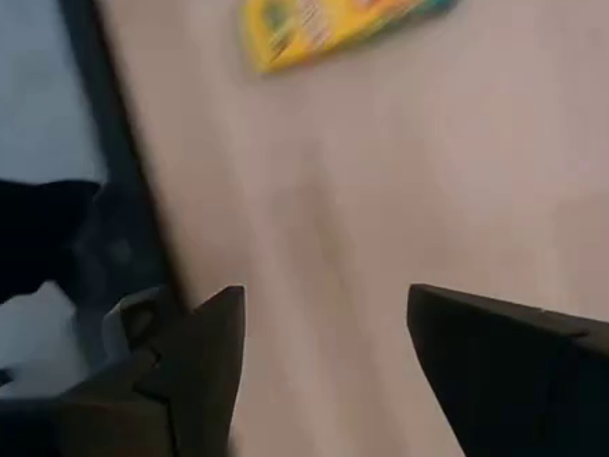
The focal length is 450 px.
**what is distance of the point at x=550, y=260 to the camera
Tell me briefly.**
8.2 in or so.

**What depth would a depth sensor at the camera report for the point at x=601, y=119? Answer in a sentence.**
It's about 7.9 in away.

**Give me the depth of the point at x=604, y=173. Answer in a sentence.**
Its depth is about 7.9 in.

**In this picture, how far from the camera is the point at x=336, y=115? Answer in a sentence.**
I'd say 8.8 in.

**Compute the depth of the point at x=508, y=334 in camera coordinates. Tell me briefly.**
Maybe 2.9 in.

**What's the depth of the point at x=145, y=25 in this frame? Answer in a sentence.**
I'd estimate 9.6 in.

**Compute the depth of the point at x=257, y=213 in camera coordinates. Tell me briefly.**
About 9.4 in.

